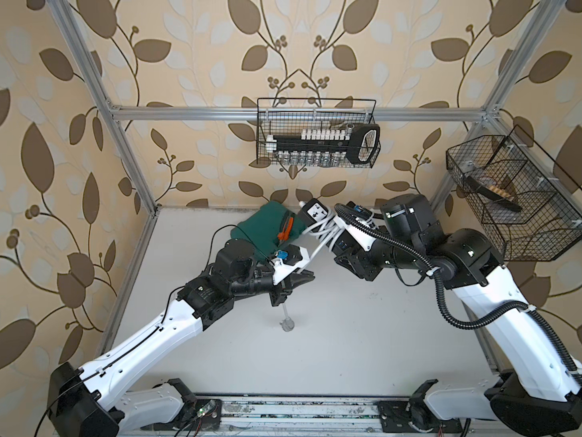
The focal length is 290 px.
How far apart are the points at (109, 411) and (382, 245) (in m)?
0.50
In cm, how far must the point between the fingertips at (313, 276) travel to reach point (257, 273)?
14.0
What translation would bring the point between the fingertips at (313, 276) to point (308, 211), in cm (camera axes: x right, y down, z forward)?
-1.6, -14.3, -3.4
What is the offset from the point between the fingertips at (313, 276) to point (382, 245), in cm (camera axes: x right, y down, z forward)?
10.5, -7.3, -13.2
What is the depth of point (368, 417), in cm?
76.0
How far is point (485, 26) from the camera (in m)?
0.77
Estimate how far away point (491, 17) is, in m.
0.75
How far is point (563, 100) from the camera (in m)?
0.70
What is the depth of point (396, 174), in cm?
113.0
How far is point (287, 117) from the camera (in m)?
0.94
